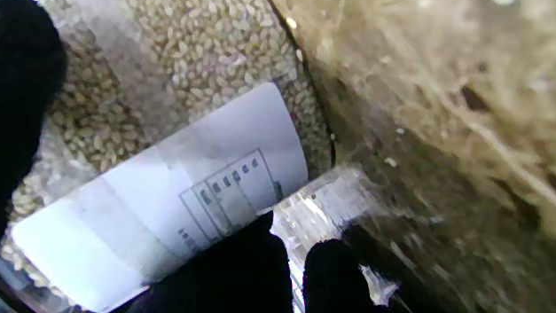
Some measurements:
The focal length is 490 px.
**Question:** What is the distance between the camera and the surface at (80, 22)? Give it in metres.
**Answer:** 0.095

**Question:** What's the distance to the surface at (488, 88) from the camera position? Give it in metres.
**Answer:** 0.056

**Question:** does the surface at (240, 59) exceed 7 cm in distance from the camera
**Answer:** yes

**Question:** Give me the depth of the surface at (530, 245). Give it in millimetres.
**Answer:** 67

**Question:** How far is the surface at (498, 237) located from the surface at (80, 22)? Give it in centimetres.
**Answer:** 8.4

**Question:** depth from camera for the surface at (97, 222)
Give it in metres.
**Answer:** 0.096

